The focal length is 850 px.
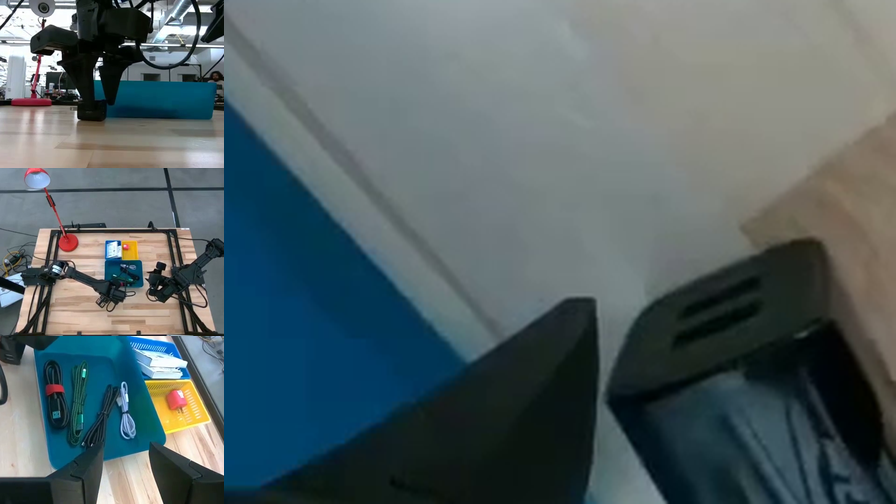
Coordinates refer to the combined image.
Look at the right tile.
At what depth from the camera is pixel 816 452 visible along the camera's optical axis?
99mm

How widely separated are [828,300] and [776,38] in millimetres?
38

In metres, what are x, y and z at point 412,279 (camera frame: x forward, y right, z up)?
(0.143, -0.023, -0.004)

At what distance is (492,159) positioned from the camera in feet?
0.433

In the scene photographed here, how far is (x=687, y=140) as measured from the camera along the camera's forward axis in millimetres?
122

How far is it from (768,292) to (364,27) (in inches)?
2.80

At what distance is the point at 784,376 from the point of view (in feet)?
0.317

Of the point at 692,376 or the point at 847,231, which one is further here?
the point at 847,231

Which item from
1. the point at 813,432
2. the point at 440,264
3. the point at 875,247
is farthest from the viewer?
the point at 440,264

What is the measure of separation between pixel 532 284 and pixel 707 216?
3.1cm

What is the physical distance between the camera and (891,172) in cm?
11.6

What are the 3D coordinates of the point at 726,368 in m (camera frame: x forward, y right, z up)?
(0.099, 0.020, -0.014)

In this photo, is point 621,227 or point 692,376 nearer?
point 692,376

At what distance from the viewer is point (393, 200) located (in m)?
0.140

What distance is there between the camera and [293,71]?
13.5 centimetres

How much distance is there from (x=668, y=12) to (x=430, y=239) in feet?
0.175

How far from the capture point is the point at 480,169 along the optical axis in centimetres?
13.3
